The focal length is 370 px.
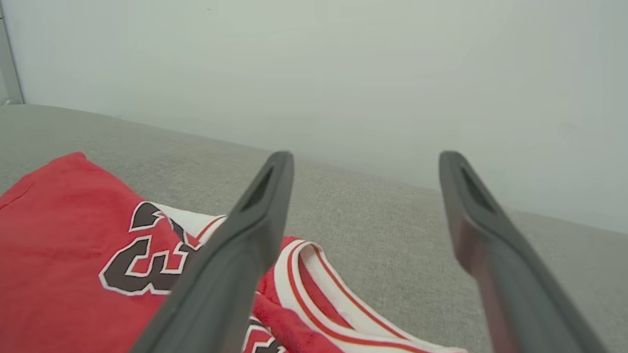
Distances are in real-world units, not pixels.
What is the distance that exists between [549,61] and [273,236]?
1.942 ft

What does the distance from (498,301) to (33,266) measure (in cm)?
30.8

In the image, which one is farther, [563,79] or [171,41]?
[171,41]

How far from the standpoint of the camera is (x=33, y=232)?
307 millimetres

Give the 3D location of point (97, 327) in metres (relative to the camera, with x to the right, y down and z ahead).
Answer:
(-0.131, 0.091, 0.245)

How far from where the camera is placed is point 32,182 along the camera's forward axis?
38.2cm

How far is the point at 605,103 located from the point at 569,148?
8.9 centimetres

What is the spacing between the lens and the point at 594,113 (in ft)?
1.700

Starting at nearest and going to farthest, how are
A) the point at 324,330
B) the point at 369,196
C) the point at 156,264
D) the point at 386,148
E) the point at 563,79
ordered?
the point at 324,330
the point at 156,264
the point at 369,196
the point at 563,79
the point at 386,148

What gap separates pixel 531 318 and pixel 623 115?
0.640 metres

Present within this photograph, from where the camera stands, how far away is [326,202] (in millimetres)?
410

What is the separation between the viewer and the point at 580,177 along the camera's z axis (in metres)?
0.565

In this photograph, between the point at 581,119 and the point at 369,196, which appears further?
the point at 581,119

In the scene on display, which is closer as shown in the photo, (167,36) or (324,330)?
(324,330)

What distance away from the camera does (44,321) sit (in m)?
0.245

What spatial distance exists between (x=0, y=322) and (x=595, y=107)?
2.331 feet

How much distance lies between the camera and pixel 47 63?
2.855 ft

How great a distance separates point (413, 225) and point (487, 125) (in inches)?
12.05

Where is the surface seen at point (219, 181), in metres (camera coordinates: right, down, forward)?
(-0.105, 0.004, 0.433)

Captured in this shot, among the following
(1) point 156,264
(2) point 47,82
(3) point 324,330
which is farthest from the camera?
(2) point 47,82

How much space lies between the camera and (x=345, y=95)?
0.648 meters

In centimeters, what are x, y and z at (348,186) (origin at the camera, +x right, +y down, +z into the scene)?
(4.2, 1.2, 45.2)

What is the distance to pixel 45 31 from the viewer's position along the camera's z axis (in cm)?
83.4
